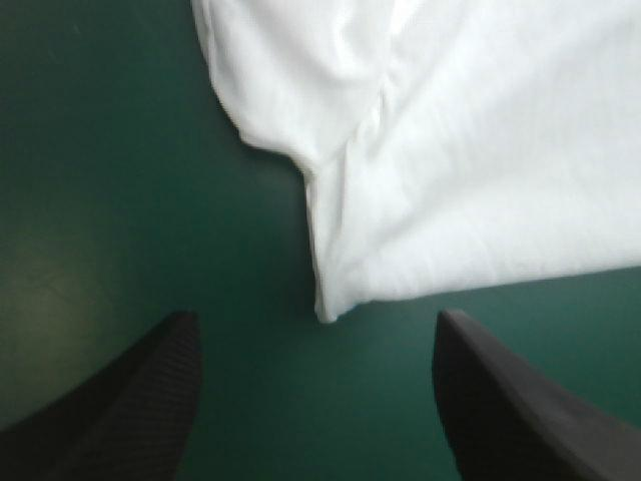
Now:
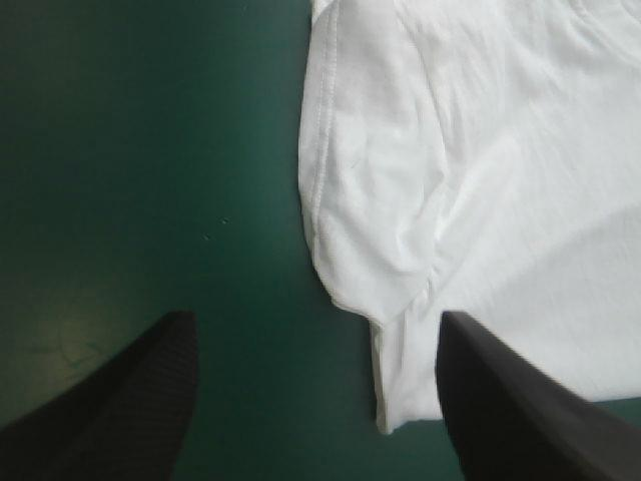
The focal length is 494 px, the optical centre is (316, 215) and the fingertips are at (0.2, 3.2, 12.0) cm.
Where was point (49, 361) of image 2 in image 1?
out of view
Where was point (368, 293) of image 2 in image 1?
[291, 118]
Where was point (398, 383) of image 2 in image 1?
[338, 248]
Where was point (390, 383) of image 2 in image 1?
[326, 249]
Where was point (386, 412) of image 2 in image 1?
[323, 290]
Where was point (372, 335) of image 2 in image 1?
[305, 185]
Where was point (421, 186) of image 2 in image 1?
out of view
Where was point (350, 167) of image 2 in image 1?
out of view
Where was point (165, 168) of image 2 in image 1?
out of view
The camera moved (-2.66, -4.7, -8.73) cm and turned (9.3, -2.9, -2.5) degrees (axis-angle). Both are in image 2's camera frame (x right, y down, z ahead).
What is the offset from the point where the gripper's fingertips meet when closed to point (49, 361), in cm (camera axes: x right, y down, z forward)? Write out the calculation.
Same point in image 1: out of view, so can't triangulate
Depth: about 27.2 cm
Right of the camera: about -14.5 cm
Down from the camera: about 7.9 cm
Offset = (right, down, depth) - fingertips = (-14.5, 7.9, 27.2) - (0.2, 3.2, 12.0) = (-14.7, 4.7, 15.2) cm
Is that point where the fingertips would close? no
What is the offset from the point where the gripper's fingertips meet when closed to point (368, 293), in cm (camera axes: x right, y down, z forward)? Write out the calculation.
Same point in image 1: (291, 118)
Lens distortion: small
Corrected for the turn = (291, 118) rotated by (-9.3, 2.9, 2.5) degrees = (319, 199)
Disparity in y = 199 - 293 = -94 px
Pixels from centre = 199 - 215 = -16 px
Depth = (focal length * move down - pixels from centre * move ahead) / disparity = (494 * (-4.7) - (-16) * (-8.73)) / (-94) = (-2321.8 - 139.68) / (-94) = -2461.48 / (-94) = 26.2 cm
Right of the camera = (x - centre x) * depth / focal length = (368 - 316) * 26.2 / 494 = 2.8 cm
Down from the camera = (y - centre y) * depth / focal length = (293 - 215) * 26.2 / 494 = 4.1 cm
Offset = (right, down, depth) - fingertips = (2.8, 4.1, 26.2) - (0.2, 3.2, 12.0) = (2.6, 0.9, 14.2) cm
Is that point where the fingertips would close? no
